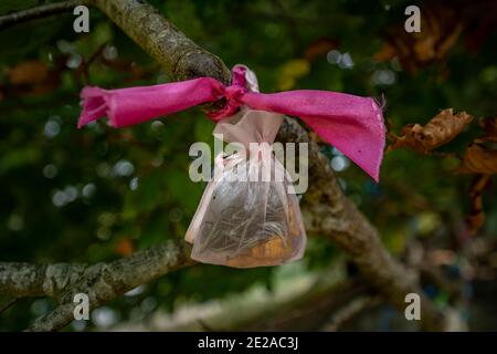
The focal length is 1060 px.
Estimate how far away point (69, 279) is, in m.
0.820
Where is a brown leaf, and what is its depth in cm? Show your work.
Position in the image: (432, 132)
Edge pixels: (389, 147), (472, 116)
Apparent size = √((472 - 389)² + (147 - 116)²) = 89 px
Physical size ≈ 6.4 cm
Distance from the camera = focal length · physical size / apparent size = 1060 · 6.4 / 89 = 76.2 cm
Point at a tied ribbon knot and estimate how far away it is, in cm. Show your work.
Position in the image: (306, 105)
Edge pixels: (83, 92), (383, 125)
Apparent size = √((383 - 83)² + (125 - 92)²) = 302 px
Physical size ≈ 20.0 cm
Distance from the camera = focal length · physical size / apparent size = 1060 · 20.0 / 302 = 70.2 cm
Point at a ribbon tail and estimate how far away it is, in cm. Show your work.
Position in the image: (145, 101)
Edge pixels: (82, 111), (222, 89)
Apparent size = √((222 - 82)² + (111 - 89)²) = 142 px
Physical size ≈ 9.0 cm
Distance from the camera = focal length · physical size / apparent size = 1060 · 9.0 / 142 = 67.2 cm
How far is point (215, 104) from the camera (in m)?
0.715
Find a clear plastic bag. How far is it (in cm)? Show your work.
Position in the image: (249, 201)
Edge pixels: (244, 267), (253, 111)
Apparent size = √((253 - 244)² + (267 - 111)²) = 156 px
Physical size ≈ 11.0 cm
Distance from the camera = focal length · physical size / apparent size = 1060 · 11.0 / 156 = 74.7 cm
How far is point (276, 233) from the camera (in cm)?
75.1
